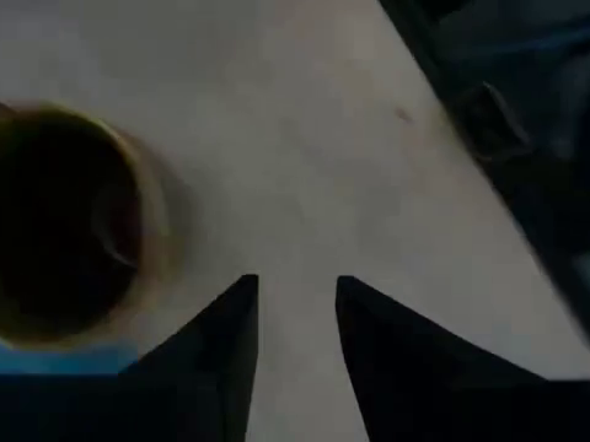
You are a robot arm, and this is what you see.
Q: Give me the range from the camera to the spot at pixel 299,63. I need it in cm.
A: The z-distance from the camera to the spot at pixel 299,63 is 25.9 cm.
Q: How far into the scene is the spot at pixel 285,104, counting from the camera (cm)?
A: From where the picture was taken, the spot at pixel 285,104 is about 25.9 cm away.
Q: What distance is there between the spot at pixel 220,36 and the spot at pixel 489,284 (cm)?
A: Going straight from the spot at pixel 220,36 to the spot at pixel 489,284 covers 23.5 cm.
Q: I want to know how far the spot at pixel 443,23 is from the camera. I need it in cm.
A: Seen from the camera, the spot at pixel 443,23 lies at a depth of 25.8 cm.
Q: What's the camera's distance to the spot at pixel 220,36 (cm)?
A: The camera's distance to the spot at pixel 220,36 comes out to 25.8 cm.
